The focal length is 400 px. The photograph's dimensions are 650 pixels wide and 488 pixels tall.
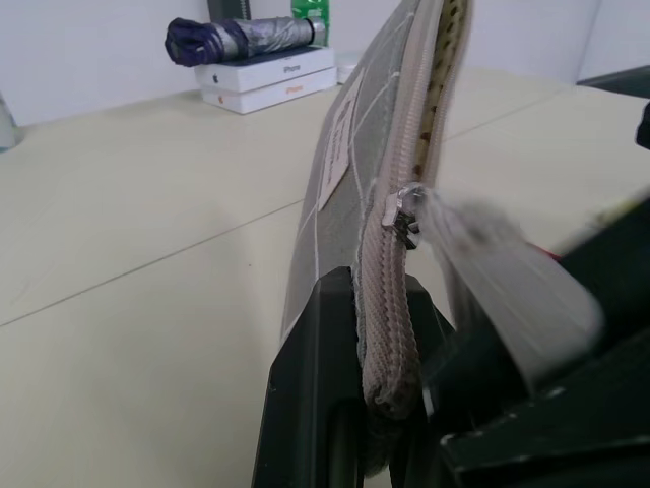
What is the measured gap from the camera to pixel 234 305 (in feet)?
0.764

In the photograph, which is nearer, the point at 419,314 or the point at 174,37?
the point at 419,314

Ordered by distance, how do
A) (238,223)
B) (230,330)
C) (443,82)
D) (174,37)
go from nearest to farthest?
(443,82), (230,330), (238,223), (174,37)

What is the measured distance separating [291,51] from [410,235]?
58.0 centimetres

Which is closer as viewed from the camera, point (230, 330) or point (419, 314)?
point (419, 314)

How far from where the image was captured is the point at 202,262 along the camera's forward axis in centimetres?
26.8

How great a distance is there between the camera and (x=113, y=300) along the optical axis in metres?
0.240

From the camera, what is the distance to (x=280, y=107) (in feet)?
1.802

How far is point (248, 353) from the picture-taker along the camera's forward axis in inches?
7.96

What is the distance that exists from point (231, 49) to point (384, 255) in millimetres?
534

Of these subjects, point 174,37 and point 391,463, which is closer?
point 391,463

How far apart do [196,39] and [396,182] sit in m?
0.510

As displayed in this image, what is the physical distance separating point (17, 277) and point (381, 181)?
285 millimetres

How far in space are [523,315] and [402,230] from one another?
23 millimetres

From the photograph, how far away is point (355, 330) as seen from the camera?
6.5 cm

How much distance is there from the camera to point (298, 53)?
0.571 metres

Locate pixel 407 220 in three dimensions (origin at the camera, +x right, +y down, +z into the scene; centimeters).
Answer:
(1.4, -0.4, 6.8)

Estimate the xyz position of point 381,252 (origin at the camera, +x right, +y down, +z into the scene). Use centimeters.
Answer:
(0.9, 0.1, 6.7)

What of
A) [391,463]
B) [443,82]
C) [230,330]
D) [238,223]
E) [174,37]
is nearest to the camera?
[391,463]

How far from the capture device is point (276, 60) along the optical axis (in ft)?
1.753

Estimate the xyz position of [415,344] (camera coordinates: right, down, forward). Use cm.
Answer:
(1.4, 1.5, 6.2)

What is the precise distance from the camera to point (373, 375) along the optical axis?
0.190 ft

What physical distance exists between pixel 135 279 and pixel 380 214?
8.99 inches
